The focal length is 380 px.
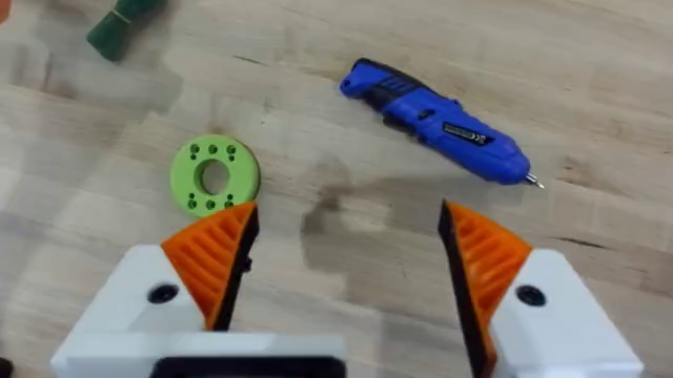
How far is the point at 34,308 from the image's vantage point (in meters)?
0.407

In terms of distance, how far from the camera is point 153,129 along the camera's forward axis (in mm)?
410

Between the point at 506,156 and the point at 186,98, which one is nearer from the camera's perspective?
the point at 506,156

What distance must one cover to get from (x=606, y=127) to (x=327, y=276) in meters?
0.324

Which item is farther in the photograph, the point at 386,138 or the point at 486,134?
the point at 386,138

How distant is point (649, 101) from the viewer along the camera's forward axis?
39.3cm

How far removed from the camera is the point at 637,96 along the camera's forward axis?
39.4 cm

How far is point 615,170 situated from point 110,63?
0.541 metres

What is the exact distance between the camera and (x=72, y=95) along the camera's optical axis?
415 mm

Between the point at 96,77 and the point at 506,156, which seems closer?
the point at 506,156

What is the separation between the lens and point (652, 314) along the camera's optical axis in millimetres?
382

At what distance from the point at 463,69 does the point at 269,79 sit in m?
0.203

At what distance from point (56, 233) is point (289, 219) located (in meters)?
0.251

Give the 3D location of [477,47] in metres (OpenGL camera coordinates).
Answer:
(0.143, 0.142, -0.401)

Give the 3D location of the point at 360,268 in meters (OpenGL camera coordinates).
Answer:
(0.020, -0.087, -0.395)

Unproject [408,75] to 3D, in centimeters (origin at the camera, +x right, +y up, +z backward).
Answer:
(7.0, 11.4, -40.2)

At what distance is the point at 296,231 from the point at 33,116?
0.312 m

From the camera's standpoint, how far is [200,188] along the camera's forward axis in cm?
39.4

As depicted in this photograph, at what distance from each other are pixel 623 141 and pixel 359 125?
27.0 centimetres

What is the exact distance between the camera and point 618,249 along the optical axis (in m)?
0.386

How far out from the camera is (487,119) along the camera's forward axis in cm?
39.8
